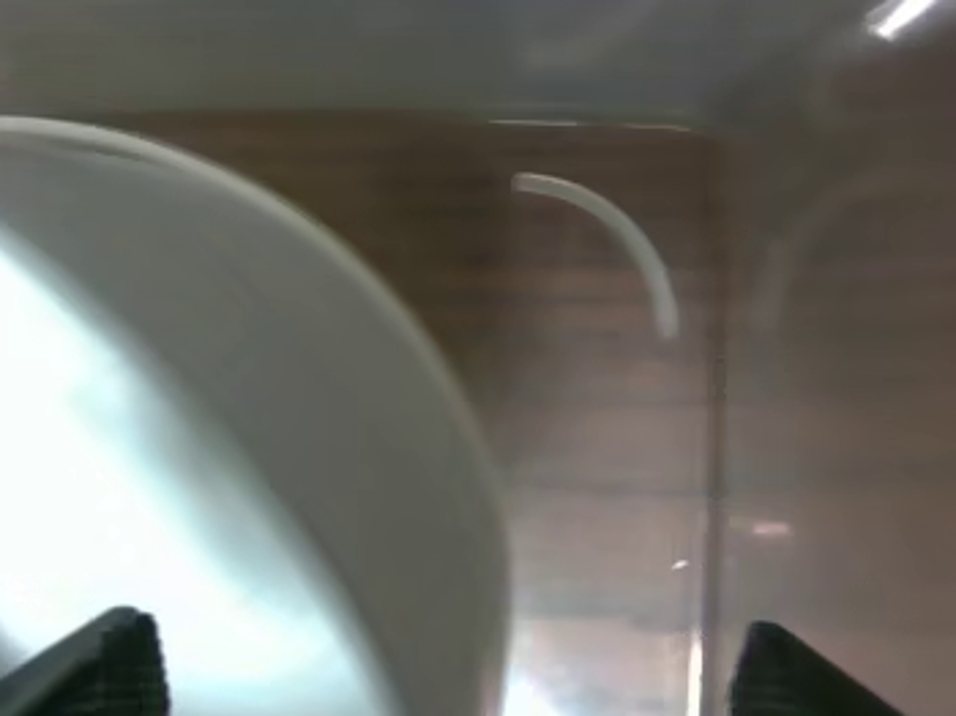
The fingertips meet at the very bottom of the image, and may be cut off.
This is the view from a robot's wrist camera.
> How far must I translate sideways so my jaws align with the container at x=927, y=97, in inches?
Probably 3 inches to the right.
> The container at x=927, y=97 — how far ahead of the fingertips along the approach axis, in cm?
About 9 centimeters along the axis.
